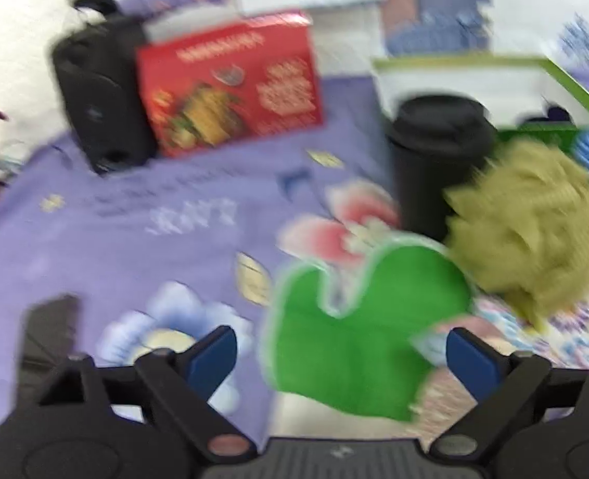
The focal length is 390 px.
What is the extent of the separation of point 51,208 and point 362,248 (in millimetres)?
453

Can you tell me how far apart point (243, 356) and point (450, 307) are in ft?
0.514

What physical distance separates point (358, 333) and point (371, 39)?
1.571ft

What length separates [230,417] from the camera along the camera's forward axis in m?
0.242

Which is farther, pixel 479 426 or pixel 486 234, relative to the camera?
pixel 486 234

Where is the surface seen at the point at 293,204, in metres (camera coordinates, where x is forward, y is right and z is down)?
(0.402, -0.002, -0.036)

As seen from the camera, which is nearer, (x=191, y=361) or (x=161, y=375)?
(x=161, y=375)

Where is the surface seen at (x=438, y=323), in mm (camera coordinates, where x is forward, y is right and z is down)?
(254, 100, 59)

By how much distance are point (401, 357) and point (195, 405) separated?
7.49 inches

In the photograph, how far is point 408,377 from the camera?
8.83 inches

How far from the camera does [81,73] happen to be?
1.428 ft

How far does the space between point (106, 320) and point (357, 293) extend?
0.230 metres

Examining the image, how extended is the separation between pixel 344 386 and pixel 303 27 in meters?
0.414

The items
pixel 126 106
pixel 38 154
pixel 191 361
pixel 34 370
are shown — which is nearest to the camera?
pixel 191 361

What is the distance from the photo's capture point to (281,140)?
501 mm

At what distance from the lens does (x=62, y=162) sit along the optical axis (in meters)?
0.587

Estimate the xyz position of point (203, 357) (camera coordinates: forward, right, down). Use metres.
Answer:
(0.113, -0.028, 0.036)

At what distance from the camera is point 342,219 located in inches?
14.60

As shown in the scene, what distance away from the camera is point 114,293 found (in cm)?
35.3

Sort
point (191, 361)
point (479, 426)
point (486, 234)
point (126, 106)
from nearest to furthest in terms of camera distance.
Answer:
point (479, 426) → point (191, 361) → point (486, 234) → point (126, 106)

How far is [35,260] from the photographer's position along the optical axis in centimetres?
41.2

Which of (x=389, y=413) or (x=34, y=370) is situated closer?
(x=389, y=413)

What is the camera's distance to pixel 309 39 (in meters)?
0.440
